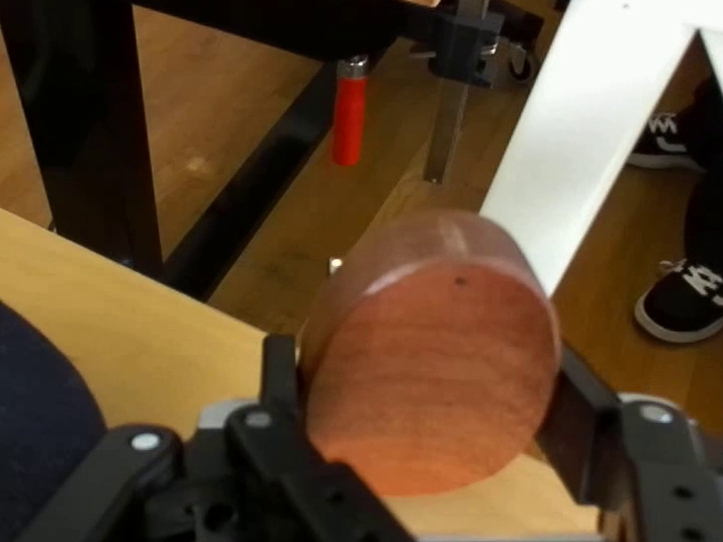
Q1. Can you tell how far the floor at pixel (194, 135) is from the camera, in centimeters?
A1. 143.1 cm

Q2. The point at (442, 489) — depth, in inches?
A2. 6.6 in

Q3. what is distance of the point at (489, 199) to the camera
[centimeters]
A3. 23.9 cm

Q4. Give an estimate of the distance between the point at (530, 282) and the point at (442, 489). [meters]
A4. 0.055 m

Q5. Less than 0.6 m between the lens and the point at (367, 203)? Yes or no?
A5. no

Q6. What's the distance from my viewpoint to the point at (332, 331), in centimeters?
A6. 14.5 cm

